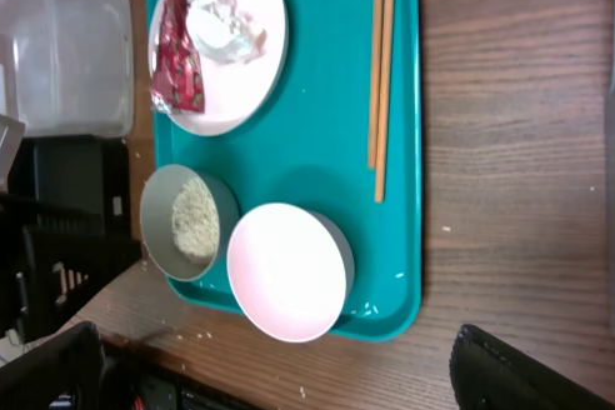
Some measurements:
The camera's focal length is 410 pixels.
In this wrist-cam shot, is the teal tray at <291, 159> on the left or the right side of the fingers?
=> right
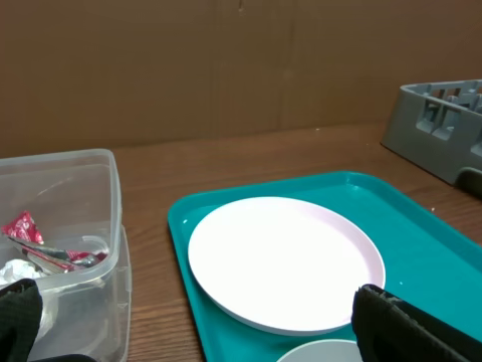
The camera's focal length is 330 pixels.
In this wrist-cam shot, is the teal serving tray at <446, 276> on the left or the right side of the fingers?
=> right
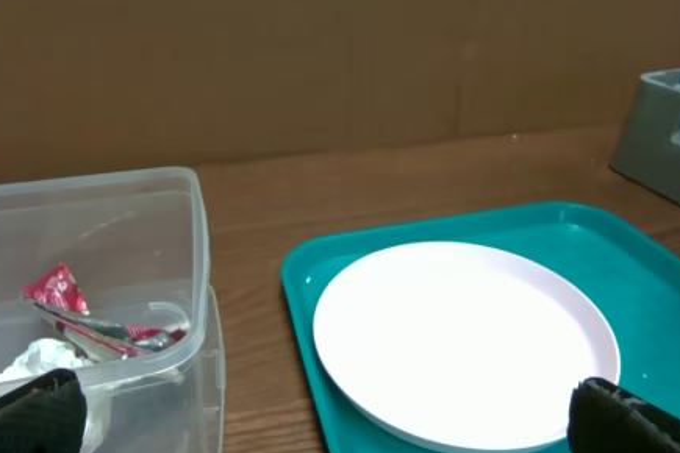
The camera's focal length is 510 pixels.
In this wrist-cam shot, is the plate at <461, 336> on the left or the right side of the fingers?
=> right
